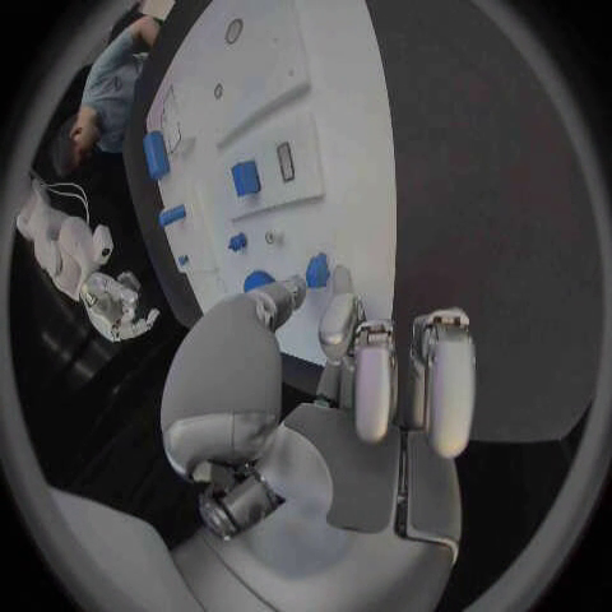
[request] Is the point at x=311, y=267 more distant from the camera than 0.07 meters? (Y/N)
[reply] Y
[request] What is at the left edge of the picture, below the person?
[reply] It is another robot arm with a mechanical hand.
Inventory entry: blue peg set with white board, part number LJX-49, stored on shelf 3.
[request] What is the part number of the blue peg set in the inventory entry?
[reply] LJX-49
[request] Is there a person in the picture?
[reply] Yes, part of a person is visible.
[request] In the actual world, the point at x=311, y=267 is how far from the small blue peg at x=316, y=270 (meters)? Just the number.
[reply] 0.005
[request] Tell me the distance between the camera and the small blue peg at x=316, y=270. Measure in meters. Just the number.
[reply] 0.133
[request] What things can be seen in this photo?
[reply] A robot hand in the foreground, a table with white boards and blue pieces, a second robot hand, and a person.
